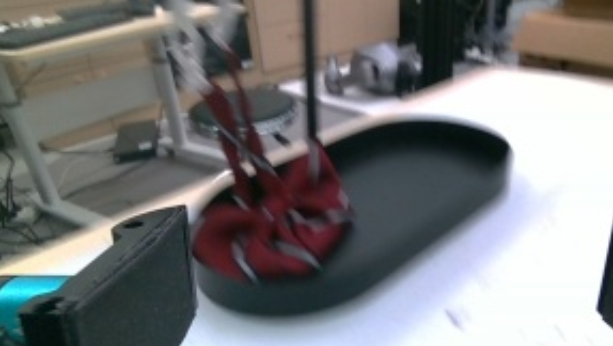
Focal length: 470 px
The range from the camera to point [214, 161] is 2.06 m.
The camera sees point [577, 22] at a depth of 1.63 m.
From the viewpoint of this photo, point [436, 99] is 0.63 m away.
